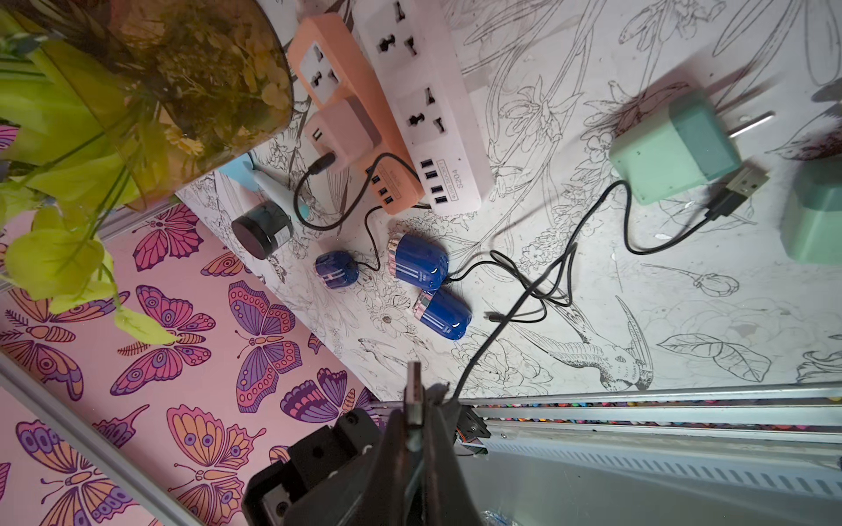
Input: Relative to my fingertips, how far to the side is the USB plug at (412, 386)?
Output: left by 0.1 centimetres
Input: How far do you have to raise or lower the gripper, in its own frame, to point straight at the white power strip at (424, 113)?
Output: up by 7.9 centimetres
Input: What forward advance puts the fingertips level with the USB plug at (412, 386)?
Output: around 1.5 centimetres
